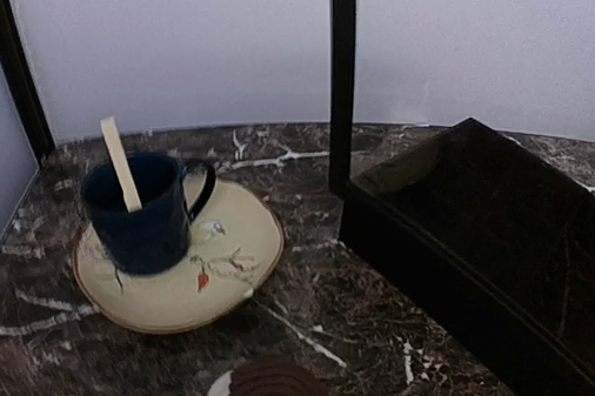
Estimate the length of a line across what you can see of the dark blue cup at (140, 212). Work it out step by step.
Physical size ≈ 11.1 cm
Opposite edges: (127, 272), (155, 153)
Size in pixels = √((155 − 127)² + (272 − 153)²) = 122 px
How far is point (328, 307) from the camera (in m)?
0.350
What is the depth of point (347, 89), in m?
0.258
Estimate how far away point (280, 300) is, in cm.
35.7
